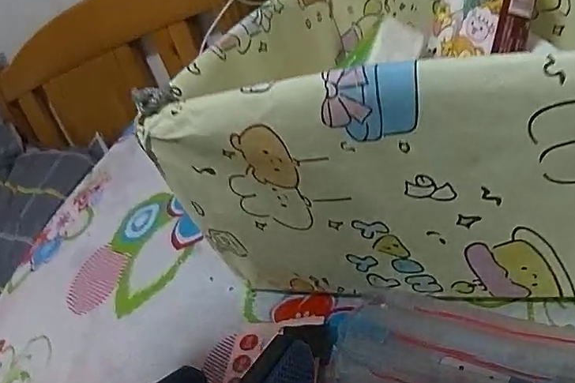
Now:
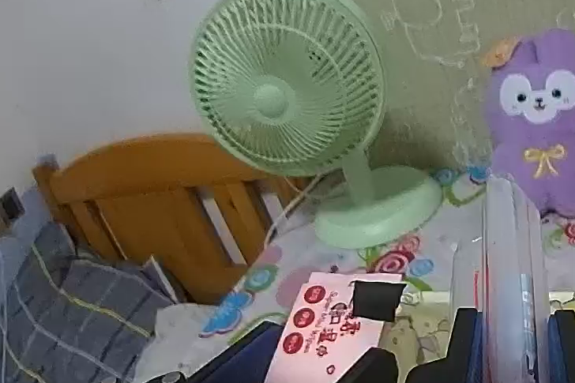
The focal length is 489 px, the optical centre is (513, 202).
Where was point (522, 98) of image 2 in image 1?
out of view
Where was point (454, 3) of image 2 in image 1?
out of view
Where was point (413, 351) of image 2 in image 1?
[332, 52]
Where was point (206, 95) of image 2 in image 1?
out of view
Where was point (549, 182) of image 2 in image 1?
out of view
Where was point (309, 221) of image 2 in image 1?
hidden
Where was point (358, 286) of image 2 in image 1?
moved
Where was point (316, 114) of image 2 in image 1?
out of view
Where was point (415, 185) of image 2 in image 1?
out of view
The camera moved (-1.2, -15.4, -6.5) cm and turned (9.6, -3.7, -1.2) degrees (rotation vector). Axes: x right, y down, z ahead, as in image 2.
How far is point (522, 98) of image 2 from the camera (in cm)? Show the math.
Same point in image 1: out of view, so can't triangulate
Depth ≈ 53.5 cm
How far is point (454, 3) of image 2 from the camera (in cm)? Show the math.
Same point in image 1: out of view, so can't triangulate
Depth ≈ 57.1 cm
